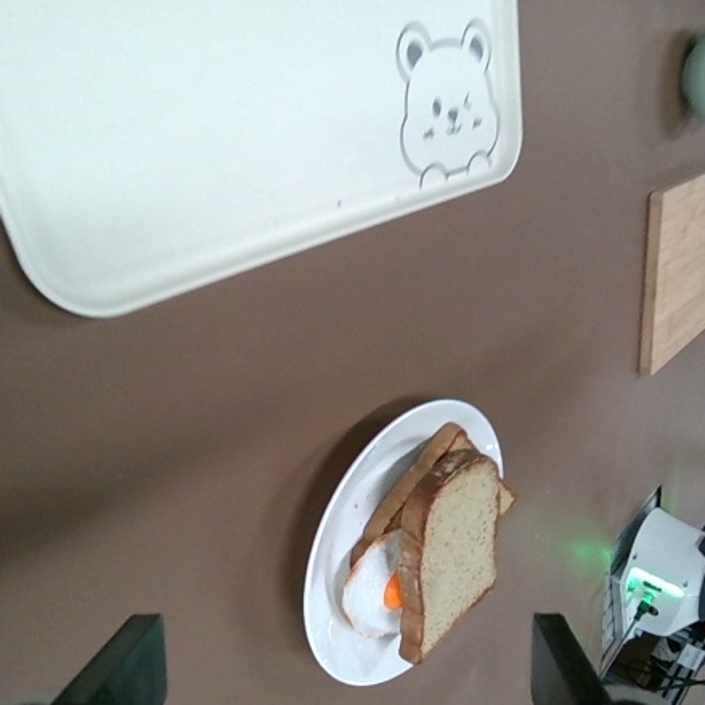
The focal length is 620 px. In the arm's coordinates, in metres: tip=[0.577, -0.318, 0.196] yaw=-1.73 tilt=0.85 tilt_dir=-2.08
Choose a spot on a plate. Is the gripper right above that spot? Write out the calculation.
Plate: pixel (357, 659)
Spot straight below the gripper: (63, 436)
Gap right in the image ≈ 0.157 m
Gap up in the image ≈ -0.226 m
Image right, in the arm's axes = (cos(yaw), sin(yaw)) = (cos(-1.73), sin(-1.73)) = (-0.159, -0.987)
Image up, in the arm's axes = (-sin(yaw), cos(yaw)) = (0.987, -0.159)
Move = gap right × image right + gap up × image up = 0.157 × (-0.159, -0.987) + (-0.226) × (0.987, -0.159) = (-0.248, -0.119) m
New position = tip + move = (0.577, -0.318) + (-0.248, -0.119) = (0.329, -0.437) m
Distance to move = √((-0.248)² + (-0.119)²) = 0.275 m
Lined up (within 0.02 m)? 0.275 ≥ 0.02, so no
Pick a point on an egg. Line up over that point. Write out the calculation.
Egg: pixel (371, 594)
Spot straight below the gripper: (63, 436)
Gap right in the image ≈ 0.170 m
Gap up in the image ≈ -0.173 m
Image right, in the arm's axes = (cos(yaw), sin(yaw)) = (cos(-1.73), sin(-1.73)) = (-0.159, -0.987)
Image up, in the arm's axes = (-sin(yaw), cos(yaw)) = (0.987, -0.159)
Move = gap right × image right + gap up × image up = 0.170 × (-0.159, -0.987) + (-0.173) × (0.987, -0.159) = (-0.198, -0.140) m
New position = tip + move = (0.577, -0.318) + (-0.198, -0.140) = (0.379, -0.458) m
Distance to move = √((-0.198)² + (-0.140)²) = 0.242 m
Lined up before moving (within 0.02 m)? 0.242 ≥ 0.02, so no
